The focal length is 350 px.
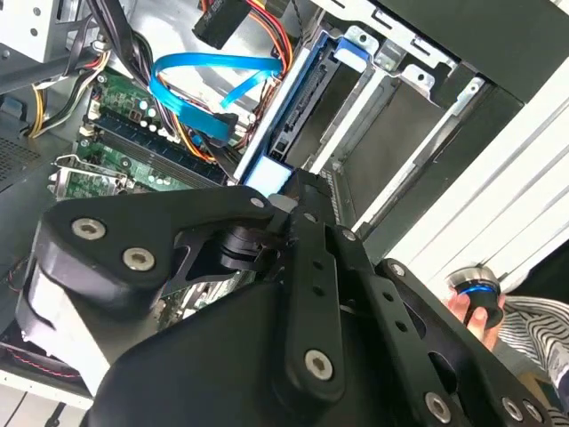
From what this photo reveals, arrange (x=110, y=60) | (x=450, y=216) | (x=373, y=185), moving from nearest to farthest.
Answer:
(x=373, y=185), (x=110, y=60), (x=450, y=216)

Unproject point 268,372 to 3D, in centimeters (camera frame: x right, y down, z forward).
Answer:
(-0.3, 3.0, 6.5)

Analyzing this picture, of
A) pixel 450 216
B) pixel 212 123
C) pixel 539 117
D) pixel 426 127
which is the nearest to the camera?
pixel 212 123

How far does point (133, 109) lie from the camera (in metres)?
0.329

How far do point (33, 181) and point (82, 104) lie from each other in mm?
86

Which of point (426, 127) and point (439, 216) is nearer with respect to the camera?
point (426, 127)

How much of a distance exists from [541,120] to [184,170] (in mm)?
356

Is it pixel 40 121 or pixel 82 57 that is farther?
pixel 40 121

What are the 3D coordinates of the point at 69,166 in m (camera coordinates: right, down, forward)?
(-0.212, -0.045, 0.347)

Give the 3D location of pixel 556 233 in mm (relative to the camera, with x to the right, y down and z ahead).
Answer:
(323, 26, 411)

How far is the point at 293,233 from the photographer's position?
0.104 meters

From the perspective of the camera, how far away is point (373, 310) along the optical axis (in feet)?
0.286

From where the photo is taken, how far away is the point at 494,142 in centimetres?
35.8

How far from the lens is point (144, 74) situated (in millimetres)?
262

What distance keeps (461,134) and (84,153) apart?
347mm

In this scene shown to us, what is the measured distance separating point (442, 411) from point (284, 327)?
1.30 inches

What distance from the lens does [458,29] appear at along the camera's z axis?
0.152 m

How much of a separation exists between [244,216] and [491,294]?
0.425m

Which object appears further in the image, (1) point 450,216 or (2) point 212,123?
(1) point 450,216

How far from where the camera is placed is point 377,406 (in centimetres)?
6.9

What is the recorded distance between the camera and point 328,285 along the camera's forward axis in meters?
0.087

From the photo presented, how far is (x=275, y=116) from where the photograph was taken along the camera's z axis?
0.204 m

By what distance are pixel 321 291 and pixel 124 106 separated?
1.053ft
